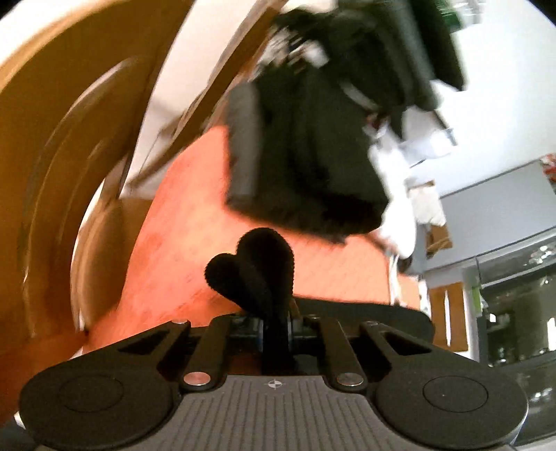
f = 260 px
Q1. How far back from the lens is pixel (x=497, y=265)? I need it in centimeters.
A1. 120.6 centimeters

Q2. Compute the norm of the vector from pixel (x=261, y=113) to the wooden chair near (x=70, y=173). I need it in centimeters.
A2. 23.1 centimeters

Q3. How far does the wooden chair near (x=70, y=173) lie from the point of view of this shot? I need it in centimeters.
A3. 21.3 centimeters

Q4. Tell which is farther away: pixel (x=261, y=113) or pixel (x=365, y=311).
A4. pixel (x=365, y=311)

